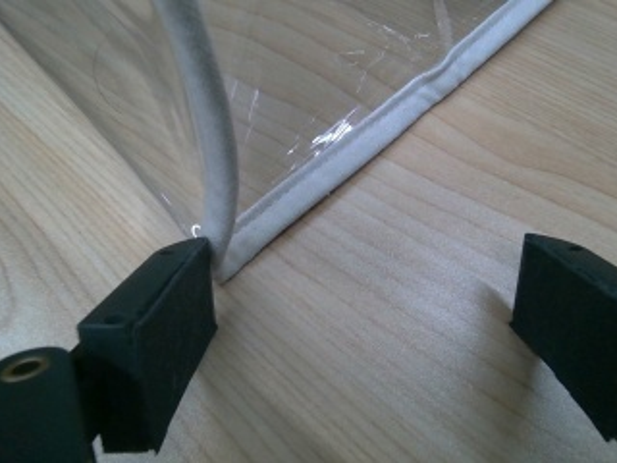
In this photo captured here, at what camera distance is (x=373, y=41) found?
157 millimetres

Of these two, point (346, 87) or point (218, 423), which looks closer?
point (218, 423)

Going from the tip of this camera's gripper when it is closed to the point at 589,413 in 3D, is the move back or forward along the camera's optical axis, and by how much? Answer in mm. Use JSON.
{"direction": "back", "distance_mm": 44}

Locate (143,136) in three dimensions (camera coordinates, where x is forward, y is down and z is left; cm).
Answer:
(13.6, -3.1, 5.2)

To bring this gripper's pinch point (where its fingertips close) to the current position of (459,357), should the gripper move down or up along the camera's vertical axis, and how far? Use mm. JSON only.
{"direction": "down", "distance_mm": 22}

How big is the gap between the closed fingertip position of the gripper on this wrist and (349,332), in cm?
1.9

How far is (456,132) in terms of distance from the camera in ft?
0.441

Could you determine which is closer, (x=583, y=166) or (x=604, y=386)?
(x=604, y=386)

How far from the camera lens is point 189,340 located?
3.07 inches

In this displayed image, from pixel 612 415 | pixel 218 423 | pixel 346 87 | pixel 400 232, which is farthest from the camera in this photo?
pixel 346 87

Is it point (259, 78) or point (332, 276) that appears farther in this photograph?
point (259, 78)

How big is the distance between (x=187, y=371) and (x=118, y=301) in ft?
0.067

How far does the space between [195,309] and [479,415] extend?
0.223 ft

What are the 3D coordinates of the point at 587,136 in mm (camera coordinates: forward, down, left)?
(133, -32, -92)

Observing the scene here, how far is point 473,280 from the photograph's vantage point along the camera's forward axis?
0.110m

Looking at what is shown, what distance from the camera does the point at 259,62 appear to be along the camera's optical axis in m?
0.152

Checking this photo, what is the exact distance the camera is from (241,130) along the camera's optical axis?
5.37 inches

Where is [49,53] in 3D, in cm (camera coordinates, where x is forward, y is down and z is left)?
(15.7, -6.5, 9.4)

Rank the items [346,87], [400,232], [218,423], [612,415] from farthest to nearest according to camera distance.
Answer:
[346,87] > [400,232] > [218,423] > [612,415]

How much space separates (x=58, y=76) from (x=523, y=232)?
0.163 metres

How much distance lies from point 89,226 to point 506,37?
0.157 metres

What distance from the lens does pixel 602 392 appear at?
2.54 inches

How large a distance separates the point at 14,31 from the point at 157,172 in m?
0.093

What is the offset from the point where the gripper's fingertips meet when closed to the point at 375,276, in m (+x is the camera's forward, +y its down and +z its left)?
(0.000, 0.004, -0.003)

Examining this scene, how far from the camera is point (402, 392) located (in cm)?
9.7

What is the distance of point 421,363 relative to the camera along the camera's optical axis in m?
0.100

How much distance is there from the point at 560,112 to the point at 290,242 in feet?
0.337
